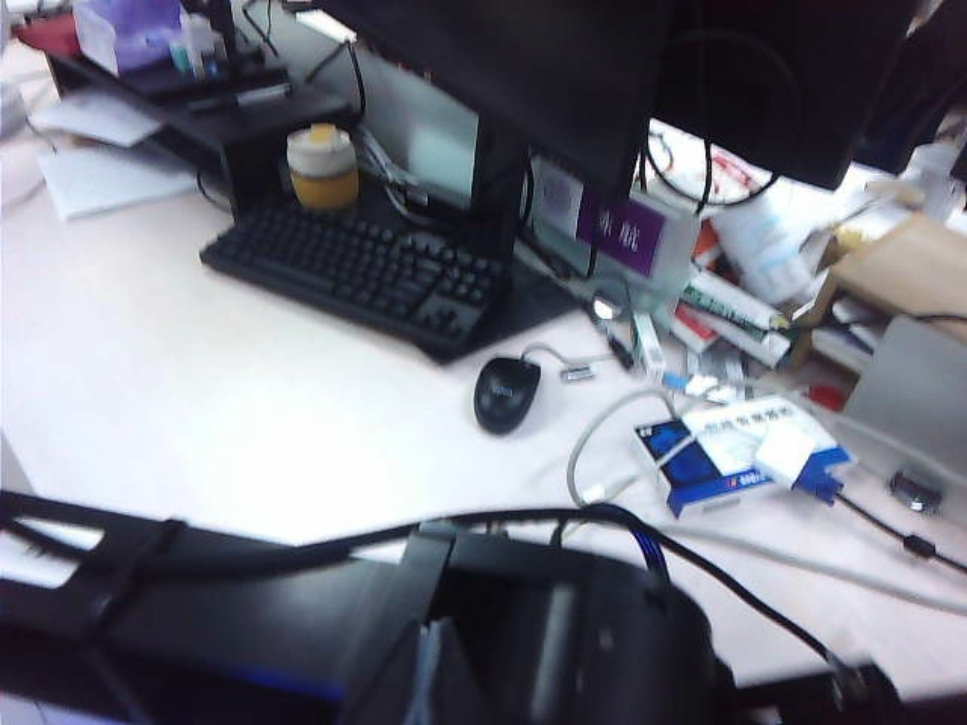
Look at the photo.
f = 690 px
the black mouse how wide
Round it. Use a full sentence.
The black mouse is approximately 6 cm in width.
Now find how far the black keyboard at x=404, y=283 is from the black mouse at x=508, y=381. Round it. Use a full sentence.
Taking depth into account, the black mouse at x=508, y=381 and the black keyboard at x=404, y=283 are 19 cm apart.
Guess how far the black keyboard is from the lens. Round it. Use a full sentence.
The camera's distance to the black keyboard comes out to 78 cm.
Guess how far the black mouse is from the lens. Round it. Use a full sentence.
The camera's distance to the black mouse comes out to 69 cm.
